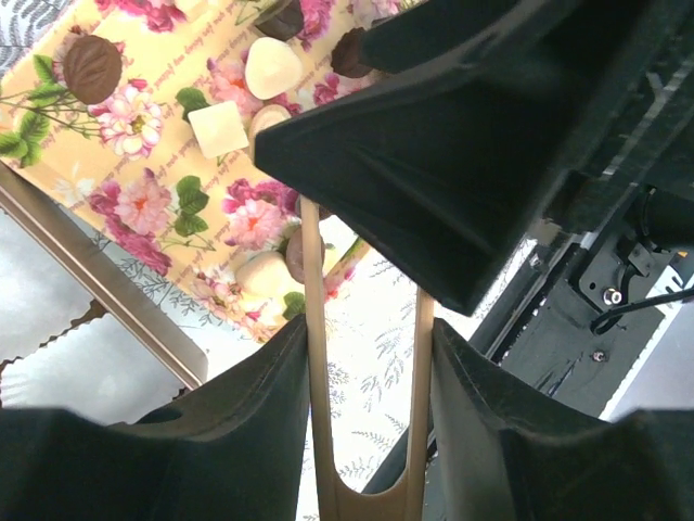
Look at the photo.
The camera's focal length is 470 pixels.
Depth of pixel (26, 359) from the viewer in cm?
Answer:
Maybe 27.3 cm.
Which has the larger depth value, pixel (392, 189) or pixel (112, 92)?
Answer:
I'd go with pixel (112, 92).
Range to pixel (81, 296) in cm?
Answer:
Looks like 27.5 cm.
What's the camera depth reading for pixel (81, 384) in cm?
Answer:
29.0 cm.
